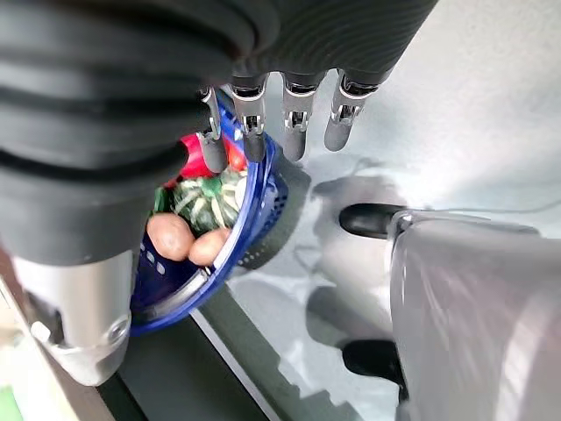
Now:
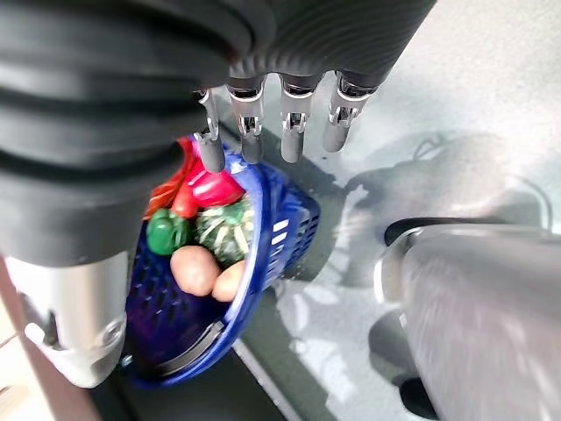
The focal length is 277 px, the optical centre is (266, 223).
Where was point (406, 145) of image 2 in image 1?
[363, 141]
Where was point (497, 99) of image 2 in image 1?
[437, 111]
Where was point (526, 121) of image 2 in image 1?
[457, 132]
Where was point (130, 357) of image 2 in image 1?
hidden
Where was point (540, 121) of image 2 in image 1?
[467, 133]
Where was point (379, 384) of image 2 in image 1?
[325, 347]
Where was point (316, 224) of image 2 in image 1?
[284, 203]
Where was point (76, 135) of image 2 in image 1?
on the gripper
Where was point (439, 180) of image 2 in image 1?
[387, 174]
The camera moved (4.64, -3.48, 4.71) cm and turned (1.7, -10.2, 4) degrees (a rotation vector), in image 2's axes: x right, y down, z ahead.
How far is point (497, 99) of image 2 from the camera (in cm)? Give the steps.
Same point in image 1: (437, 111)
Lens distortion: small
Corrected for the turn = (437, 111) rotated by (-1.7, 10.2, -4) degrees = (502, 91)
Parallax in y = 91 - 99 = -8 px, too small to triangulate
Depth ≈ 50.2 cm
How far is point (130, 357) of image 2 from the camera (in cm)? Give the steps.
Same point in image 1: hidden, so can't triangulate
Depth ≈ 36.5 cm
